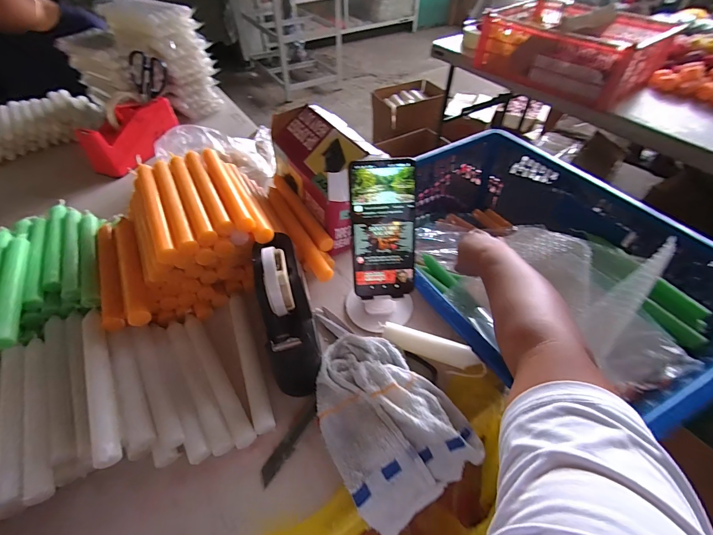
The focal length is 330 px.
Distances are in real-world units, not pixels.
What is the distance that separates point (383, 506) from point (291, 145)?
0.527 m

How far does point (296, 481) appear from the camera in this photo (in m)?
0.339

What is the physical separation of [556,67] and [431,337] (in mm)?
981

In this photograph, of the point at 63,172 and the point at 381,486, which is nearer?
the point at 381,486

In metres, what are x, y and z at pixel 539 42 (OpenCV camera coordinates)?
(0.528, -0.648, 0.949)

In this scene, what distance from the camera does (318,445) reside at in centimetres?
35.6

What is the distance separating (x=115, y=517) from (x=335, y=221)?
0.412 meters

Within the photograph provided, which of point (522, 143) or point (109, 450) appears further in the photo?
point (522, 143)

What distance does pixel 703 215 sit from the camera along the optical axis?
0.986 meters

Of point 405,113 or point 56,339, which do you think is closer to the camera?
point 56,339

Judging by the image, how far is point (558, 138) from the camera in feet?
4.762

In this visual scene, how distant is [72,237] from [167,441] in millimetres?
371

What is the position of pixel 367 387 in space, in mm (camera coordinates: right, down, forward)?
(12, 132, 363)

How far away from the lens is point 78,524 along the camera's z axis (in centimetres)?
31.8

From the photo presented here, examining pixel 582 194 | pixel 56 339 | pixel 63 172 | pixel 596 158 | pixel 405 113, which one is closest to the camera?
pixel 56 339

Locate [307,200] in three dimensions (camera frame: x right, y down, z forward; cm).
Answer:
(-8.2, -11.2, 54.9)

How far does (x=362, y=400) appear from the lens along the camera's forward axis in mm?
371

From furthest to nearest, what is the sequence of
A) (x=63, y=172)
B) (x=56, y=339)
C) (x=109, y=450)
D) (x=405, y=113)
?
1. (x=405, y=113)
2. (x=63, y=172)
3. (x=56, y=339)
4. (x=109, y=450)

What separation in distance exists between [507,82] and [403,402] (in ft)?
3.987

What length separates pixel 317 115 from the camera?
1.839 feet

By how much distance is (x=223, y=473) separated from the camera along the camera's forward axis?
1.129ft

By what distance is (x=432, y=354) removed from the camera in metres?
0.416

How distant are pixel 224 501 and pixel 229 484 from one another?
0.014 m
